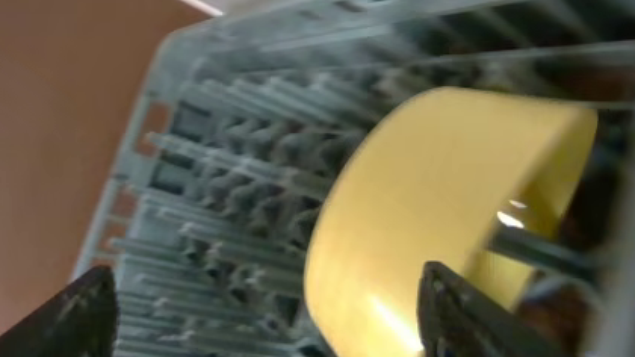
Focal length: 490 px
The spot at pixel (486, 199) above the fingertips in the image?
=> Yes.
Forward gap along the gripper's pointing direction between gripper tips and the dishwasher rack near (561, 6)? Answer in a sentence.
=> Counting only the direction the gripper points, the dishwasher rack near (561, 6) is ahead of the jaw tips by 13.7cm.
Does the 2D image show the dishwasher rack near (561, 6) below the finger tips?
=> No.
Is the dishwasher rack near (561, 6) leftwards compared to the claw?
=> No.
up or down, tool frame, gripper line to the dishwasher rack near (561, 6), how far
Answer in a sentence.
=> In gripper coordinates, the vertical delta from the gripper's pointing axis to the dishwasher rack near (561, 6) is 2.2cm up.
